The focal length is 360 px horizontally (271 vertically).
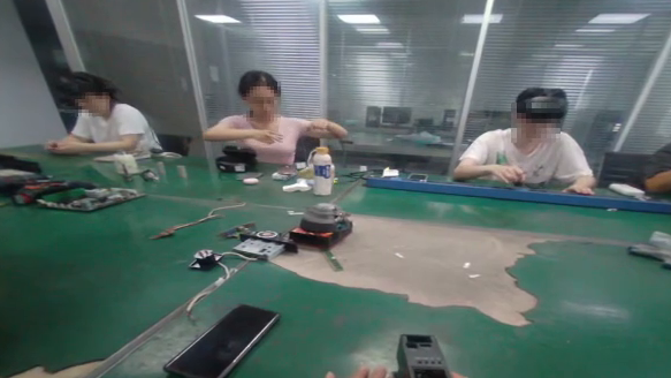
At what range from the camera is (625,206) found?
1340mm

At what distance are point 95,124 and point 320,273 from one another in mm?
2877

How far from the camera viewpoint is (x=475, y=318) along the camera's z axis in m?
0.521

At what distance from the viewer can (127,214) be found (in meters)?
1.105

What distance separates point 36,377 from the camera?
1.295 feet

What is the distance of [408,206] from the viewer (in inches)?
58.56

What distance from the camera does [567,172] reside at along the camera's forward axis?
177.5 cm

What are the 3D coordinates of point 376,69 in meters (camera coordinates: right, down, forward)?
(0.882, -3.097, 8.133)

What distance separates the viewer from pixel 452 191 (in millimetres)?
1477

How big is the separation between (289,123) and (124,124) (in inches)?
46.58

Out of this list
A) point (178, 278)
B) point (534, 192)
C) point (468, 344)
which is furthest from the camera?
point (534, 192)

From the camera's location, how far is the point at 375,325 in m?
0.492

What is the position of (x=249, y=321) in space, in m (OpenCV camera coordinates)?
(-0.129, 0.259, 0.497)

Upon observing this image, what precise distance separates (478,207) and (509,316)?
47.44 inches

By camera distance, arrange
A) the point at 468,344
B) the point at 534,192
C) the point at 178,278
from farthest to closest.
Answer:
the point at 534,192 → the point at 178,278 → the point at 468,344

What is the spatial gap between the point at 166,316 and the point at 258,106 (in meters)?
1.753

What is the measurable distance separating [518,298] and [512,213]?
3.619ft

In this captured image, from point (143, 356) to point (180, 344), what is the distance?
0.044 m

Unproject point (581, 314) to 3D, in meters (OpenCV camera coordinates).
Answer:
(0.424, 0.278, 0.539)

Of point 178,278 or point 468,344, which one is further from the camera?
point 178,278

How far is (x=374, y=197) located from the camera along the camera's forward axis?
1441 millimetres

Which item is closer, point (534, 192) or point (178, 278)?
point (178, 278)
